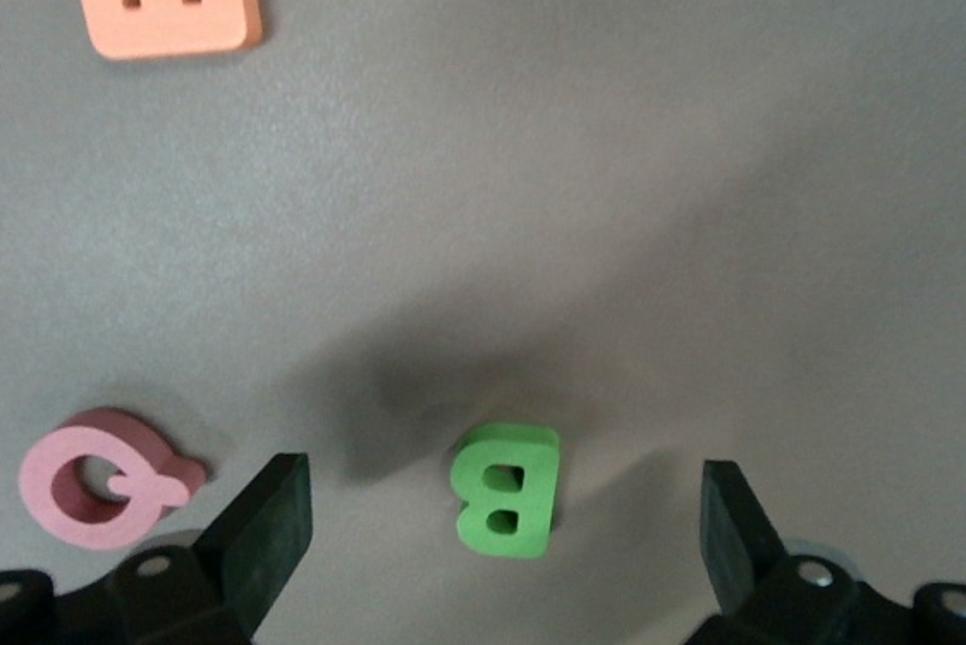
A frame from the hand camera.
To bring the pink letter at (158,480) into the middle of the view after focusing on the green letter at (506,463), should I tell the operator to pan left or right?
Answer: left
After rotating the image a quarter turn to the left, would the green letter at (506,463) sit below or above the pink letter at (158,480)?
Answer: above
